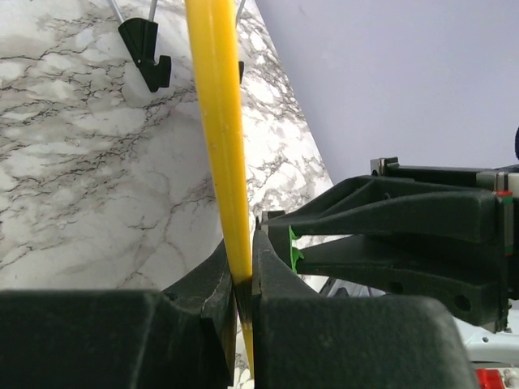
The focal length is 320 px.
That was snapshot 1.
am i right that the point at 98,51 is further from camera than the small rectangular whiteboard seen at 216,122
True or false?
true
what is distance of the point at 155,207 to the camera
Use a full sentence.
The depth of the point at 155,207 is 0.292 m.
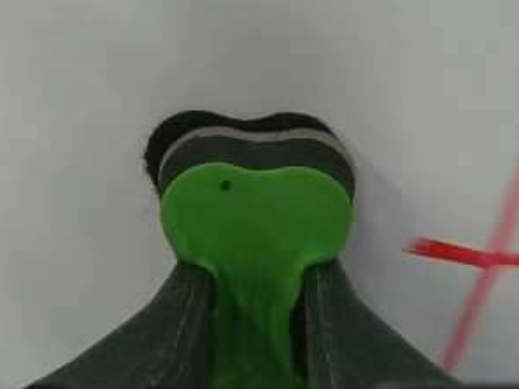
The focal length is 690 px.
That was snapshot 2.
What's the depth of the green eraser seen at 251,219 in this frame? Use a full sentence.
The z-distance from the camera to the green eraser seen at 251,219 is 0.123 m.
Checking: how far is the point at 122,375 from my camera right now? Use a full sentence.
The range from the camera to the point at 122,375 is 0.083 m.
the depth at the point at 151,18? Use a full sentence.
The image puts the point at 151,18 at a depth of 0.143 m.
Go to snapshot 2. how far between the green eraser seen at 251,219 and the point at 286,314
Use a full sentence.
A string stretched from the green eraser seen at 251,219 to the point at 286,314 would measure 0.024 m.
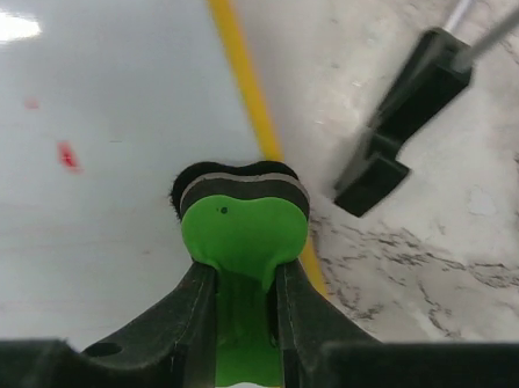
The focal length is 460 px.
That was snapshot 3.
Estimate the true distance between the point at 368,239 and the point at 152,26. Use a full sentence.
Going straight from the point at 368,239 to the point at 152,26 covers 0.118 m.
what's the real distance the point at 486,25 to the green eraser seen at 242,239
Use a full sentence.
The green eraser seen at 242,239 lies at a distance from the point at 486,25 of about 0.131 m.
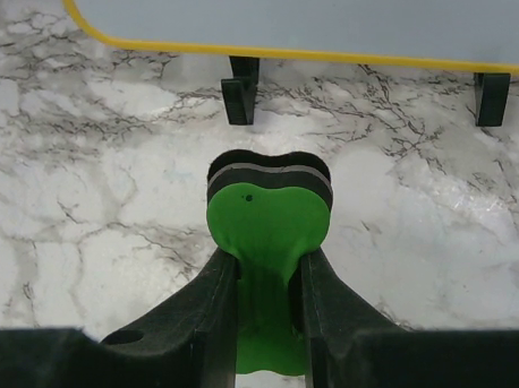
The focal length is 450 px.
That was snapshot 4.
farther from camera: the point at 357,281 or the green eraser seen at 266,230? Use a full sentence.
Of the point at 357,281 and the green eraser seen at 266,230, the one with the larger depth is the point at 357,281.
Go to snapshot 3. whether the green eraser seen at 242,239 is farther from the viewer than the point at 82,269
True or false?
false
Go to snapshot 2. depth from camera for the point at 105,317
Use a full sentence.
The point at 105,317 lies at roughly 0.178 m from the camera.
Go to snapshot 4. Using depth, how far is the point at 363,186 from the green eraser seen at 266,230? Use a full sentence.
The vector from the point at 363,186 to the green eraser seen at 266,230 has a length of 0.170 m.
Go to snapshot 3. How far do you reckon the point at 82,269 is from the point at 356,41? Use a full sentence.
The point at 356,41 lies at a distance from the point at 82,269 of about 0.139 m.
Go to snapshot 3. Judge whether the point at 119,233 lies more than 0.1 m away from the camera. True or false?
true
